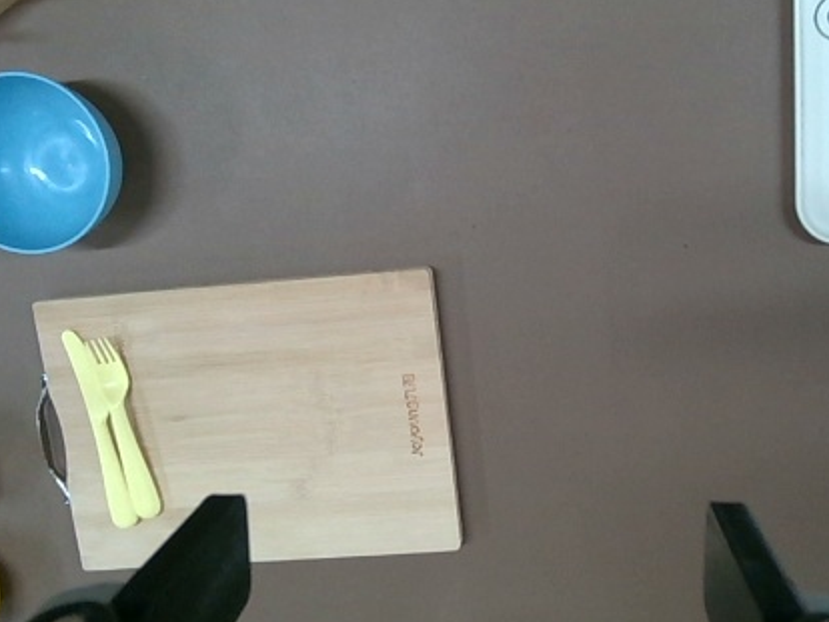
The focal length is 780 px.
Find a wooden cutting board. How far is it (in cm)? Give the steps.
Location: (291, 395)
Edges: (65, 441), (444, 408)
Apparent size = √((444 - 65)² + (441 - 408)²) = 380 px
Actual size ≈ 32.2 cm
Depth = focal length · actual size / apparent size = 780 · 32.2 / 380 = 66.1 cm
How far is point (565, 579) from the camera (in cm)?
65.8
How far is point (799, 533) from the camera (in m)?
0.64
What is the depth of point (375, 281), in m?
0.62
